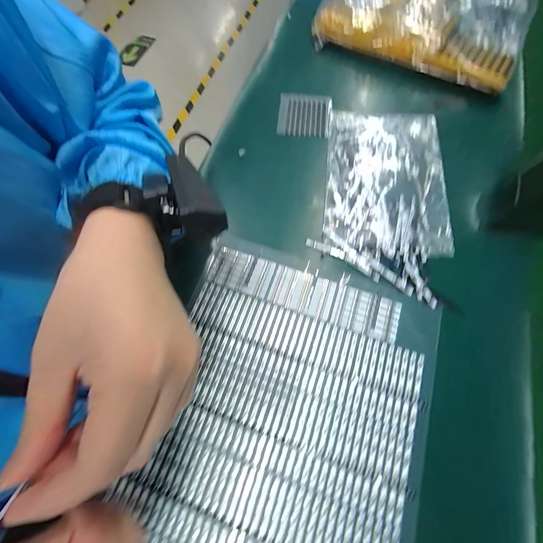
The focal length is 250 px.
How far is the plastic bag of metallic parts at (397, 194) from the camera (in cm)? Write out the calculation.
Endpoints: (390, 114), (390, 257)
True span ≈ 16.0 cm
Span in pixels = 257 - 114 = 143 px
Distance = focal length * true span / span in pixels = 250 * 16.0 / 143 = 28.0 cm
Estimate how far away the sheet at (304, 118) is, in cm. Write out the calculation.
Endpoints: (278, 115), (330, 115)
True span ≈ 6.8 cm
Span in pixels = 330 - 278 = 52 px
Distance = focal length * true span / span in pixels = 250 * 6.8 / 52 = 32.7 cm
